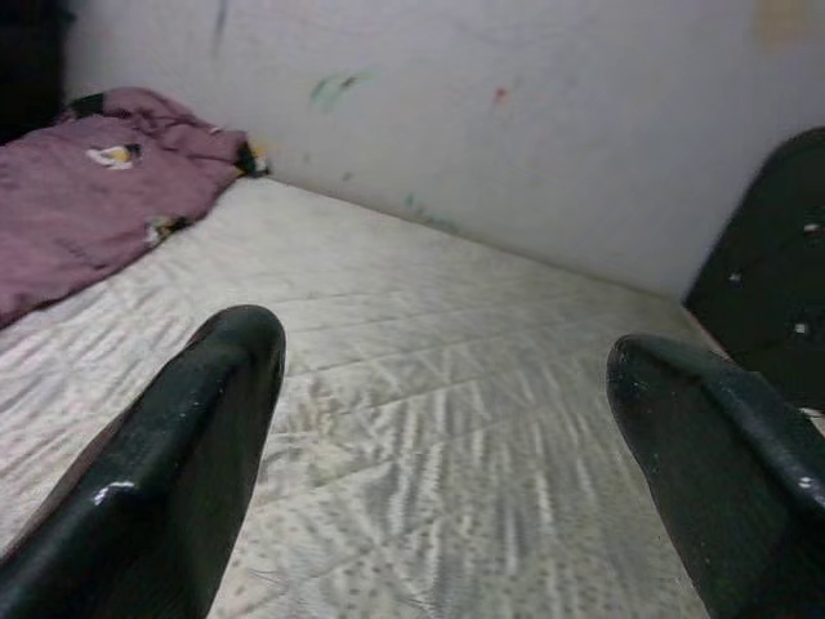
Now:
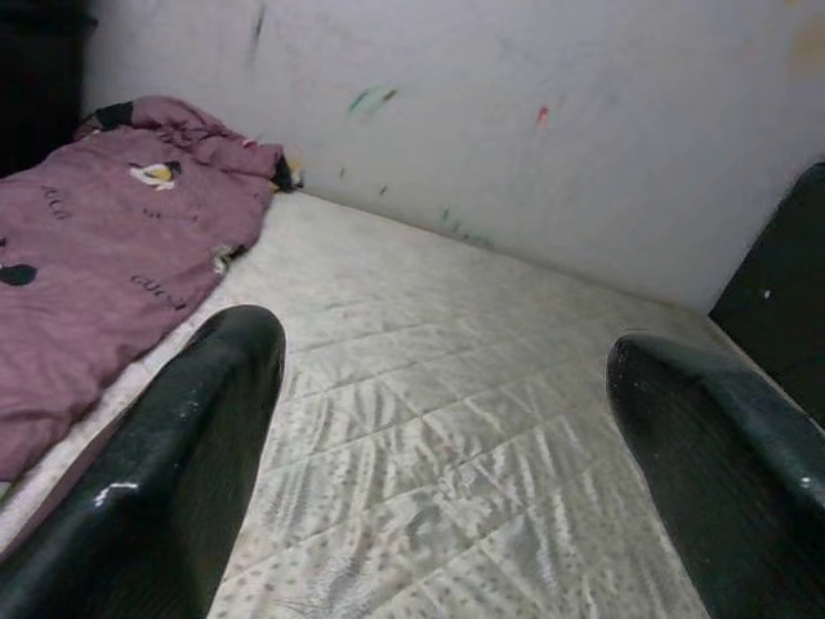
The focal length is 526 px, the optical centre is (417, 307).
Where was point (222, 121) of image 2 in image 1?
[192, 111]
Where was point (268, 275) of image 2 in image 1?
[208, 247]
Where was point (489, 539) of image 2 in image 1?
[345, 482]
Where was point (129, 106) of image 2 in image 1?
[102, 96]
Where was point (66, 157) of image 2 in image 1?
[28, 140]
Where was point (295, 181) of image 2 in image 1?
[261, 167]
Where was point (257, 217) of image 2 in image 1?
[206, 194]
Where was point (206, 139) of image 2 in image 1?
[173, 127]
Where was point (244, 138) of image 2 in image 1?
[212, 126]
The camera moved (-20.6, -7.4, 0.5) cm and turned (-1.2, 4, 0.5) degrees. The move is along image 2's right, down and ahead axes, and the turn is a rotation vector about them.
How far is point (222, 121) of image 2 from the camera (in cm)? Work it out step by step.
Match in image 1: (192, 111)
Lens distortion: small
Without the rotation = (192, 111) rotated by (1.2, -4, -0.5) degrees = (143, 94)
Disparity in x = 143 - 222 = -79 px
Pixels from centre = 143 - 417 = -274 px
Depth = (focal length × move right - pixels from centre × move ahead) / disparity = (526 × (-20.6) - (-274) × 0.5) / (-79) = (-10835.6 - (-137)) / (-79) = -10698.6 / (-79) = 135.4 cm
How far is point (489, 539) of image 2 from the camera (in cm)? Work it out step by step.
Match in image 1: (345, 482)
Lens distortion: small
Without the rotation = (345, 482) rotated by (1.2, -4, -0.5) degrees = (309, 473)
Disparity in x = 309 - 489 = -180 px
Pixels from centre = 309 - 417 = -108 px
Depth = (focal length × move right - pixels from centre × move ahead) / disparity = (526 × (-20.6) - (-108) × 0.5) / (-180) = (-10835.6 - (-54)) / (-180) = -10781.6 / (-180) = 59.9 cm
